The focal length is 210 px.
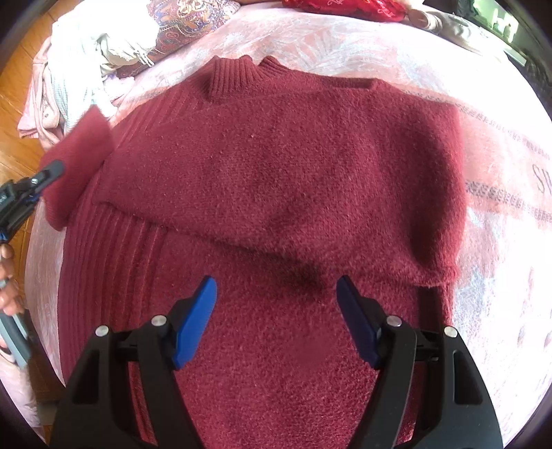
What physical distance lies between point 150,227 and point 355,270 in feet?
0.588

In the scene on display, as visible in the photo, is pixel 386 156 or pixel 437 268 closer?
pixel 437 268

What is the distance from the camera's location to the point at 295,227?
14.2 cm

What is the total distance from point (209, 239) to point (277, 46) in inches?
12.27

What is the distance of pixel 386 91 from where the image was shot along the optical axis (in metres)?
0.145

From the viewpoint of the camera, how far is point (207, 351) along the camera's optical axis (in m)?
0.133

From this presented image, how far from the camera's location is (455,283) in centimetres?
10.2

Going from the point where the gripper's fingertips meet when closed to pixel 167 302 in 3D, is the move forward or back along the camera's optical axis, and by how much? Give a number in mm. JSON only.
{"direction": "forward", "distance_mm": 21}

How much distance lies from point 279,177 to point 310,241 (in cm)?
5.4

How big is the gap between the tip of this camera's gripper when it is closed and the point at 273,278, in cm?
1.0

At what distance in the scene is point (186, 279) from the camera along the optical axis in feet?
0.500

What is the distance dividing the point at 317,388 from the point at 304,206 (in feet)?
0.413

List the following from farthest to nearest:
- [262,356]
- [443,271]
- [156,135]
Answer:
[156,135] > [262,356] > [443,271]

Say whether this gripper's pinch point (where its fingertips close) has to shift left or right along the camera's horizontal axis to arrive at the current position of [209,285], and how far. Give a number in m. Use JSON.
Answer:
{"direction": "left", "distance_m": 0.038}

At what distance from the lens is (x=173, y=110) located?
0.224m

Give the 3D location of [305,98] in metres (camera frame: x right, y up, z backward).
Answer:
(0.026, 0.117, -0.167)

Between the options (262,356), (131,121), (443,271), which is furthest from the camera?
(131,121)

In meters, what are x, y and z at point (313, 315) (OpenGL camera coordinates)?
(0.022, -0.056, -0.125)

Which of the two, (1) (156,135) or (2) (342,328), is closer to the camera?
(2) (342,328)

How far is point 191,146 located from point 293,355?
0.667 ft

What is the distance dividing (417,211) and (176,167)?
0.690 feet

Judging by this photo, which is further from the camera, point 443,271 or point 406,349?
point 443,271

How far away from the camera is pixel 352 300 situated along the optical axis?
0.300 feet

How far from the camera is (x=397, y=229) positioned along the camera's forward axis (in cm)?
12.3

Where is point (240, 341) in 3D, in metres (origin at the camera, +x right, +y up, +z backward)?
(-0.025, -0.080, -0.130)

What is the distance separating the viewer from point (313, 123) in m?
0.161

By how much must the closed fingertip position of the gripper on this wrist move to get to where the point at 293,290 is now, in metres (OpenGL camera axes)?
(0.009, -0.005, -0.004)
